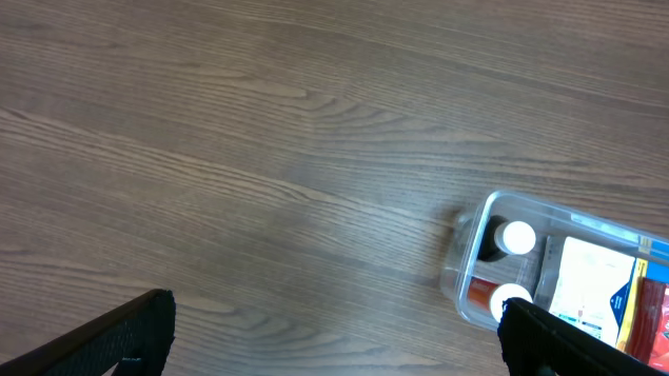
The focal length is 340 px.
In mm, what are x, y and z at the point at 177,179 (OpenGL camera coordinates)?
(-196, 11, -428)

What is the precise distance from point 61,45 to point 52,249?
10.49 inches

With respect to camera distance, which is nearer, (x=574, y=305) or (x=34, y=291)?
(x=574, y=305)

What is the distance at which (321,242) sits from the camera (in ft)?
1.37

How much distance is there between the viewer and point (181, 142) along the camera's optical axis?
0.43 meters

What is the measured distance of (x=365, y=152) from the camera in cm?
43.4

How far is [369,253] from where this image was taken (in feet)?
1.37

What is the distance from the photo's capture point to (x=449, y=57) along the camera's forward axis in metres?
0.45

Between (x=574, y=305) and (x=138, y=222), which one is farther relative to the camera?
(x=138, y=222)

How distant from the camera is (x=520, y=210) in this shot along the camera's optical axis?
1.203 ft

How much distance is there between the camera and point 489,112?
44.3cm

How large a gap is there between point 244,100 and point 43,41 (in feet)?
0.93

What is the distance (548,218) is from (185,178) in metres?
0.42

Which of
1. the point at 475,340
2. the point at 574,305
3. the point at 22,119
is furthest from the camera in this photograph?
the point at 22,119

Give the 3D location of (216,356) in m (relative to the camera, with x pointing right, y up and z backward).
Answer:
(-0.139, -0.198, -0.399)

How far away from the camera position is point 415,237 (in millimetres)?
420

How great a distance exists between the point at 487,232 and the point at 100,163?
467mm

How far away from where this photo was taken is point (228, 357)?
39.9cm

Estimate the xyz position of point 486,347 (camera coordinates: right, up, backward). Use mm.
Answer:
(181, -190, -403)

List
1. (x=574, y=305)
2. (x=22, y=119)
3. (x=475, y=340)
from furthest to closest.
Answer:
(x=22, y=119), (x=475, y=340), (x=574, y=305)

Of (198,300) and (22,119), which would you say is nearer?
(198,300)

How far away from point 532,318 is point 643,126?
1.710ft

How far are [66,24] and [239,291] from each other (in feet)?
1.39
